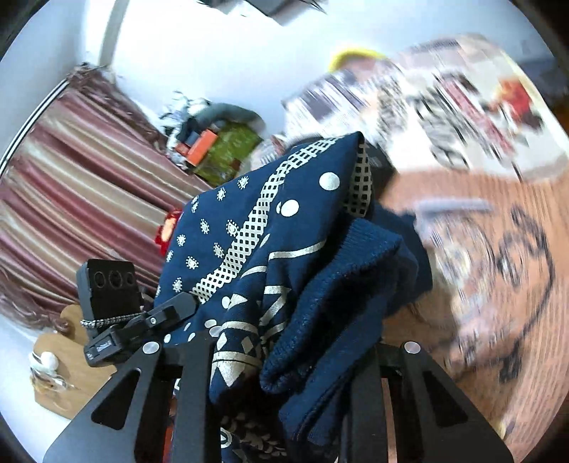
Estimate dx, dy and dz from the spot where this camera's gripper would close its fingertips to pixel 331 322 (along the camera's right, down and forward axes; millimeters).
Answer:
(19, -4, -53)

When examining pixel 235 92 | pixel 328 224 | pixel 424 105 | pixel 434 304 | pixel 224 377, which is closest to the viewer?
pixel 224 377

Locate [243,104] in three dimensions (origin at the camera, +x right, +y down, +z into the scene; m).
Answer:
(-0.282, -1.068, 1.543)

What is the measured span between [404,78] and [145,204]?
6.092 feet

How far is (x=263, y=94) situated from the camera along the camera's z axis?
141.6 centimetres

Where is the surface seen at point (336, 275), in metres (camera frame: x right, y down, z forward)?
(0.021, 0.014, 0.075)

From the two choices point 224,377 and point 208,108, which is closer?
point 224,377

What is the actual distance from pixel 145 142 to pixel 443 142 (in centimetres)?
209.5

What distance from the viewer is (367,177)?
97 mm

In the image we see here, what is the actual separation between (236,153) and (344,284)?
164.7cm

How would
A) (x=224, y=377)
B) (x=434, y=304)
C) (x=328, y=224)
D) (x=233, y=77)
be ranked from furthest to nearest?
(x=233, y=77) > (x=434, y=304) > (x=328, y=224) > (x=224, y=377)

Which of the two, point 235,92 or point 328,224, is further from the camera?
point 235,92

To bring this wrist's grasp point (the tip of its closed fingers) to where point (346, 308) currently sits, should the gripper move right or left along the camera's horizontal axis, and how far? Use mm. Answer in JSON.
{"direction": "right", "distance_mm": 25}

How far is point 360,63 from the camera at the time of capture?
484mm

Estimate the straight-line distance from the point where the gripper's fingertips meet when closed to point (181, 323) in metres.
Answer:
0.08

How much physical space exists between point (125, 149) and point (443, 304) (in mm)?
2158

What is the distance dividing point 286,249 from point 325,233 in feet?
0.06

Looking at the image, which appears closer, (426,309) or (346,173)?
(346,173)

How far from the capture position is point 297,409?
0.06 meters

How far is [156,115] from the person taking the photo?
1719mm

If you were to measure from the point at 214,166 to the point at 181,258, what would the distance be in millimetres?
1652

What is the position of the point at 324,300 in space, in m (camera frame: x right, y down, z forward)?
(0.016, 0.022, 0.074)

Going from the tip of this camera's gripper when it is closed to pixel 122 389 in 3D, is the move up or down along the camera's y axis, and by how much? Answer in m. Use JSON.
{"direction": "down", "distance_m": 0.018}

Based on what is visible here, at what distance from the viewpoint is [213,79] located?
135.4 centimetres

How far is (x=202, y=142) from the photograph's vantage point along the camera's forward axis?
141.6 centimetres

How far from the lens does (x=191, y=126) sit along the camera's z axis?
140.8 centimetres

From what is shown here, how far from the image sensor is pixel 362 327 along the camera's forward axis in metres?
0.07
